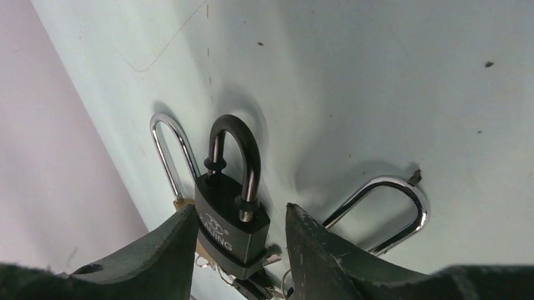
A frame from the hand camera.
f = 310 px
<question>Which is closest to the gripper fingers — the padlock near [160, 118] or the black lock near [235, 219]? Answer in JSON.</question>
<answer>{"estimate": "black lock"}</answer>
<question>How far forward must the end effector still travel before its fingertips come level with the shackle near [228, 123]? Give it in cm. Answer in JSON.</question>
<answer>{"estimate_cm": 3.4}</answer>
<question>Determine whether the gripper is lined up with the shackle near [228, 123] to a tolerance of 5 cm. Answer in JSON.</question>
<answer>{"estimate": true}</answer>
